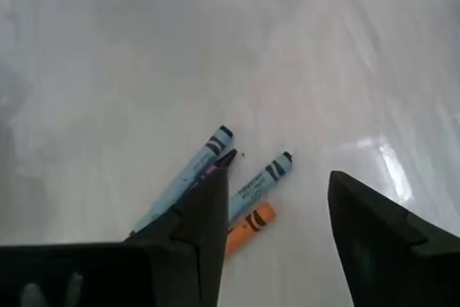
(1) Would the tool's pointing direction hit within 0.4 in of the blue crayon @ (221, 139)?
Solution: no
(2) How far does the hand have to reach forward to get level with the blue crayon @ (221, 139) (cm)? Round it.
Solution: 6 cm
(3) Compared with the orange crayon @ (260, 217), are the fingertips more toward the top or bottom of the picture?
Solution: top
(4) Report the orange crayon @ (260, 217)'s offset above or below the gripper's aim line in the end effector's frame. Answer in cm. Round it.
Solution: 4 cm down
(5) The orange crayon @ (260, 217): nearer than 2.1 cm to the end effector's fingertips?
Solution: no
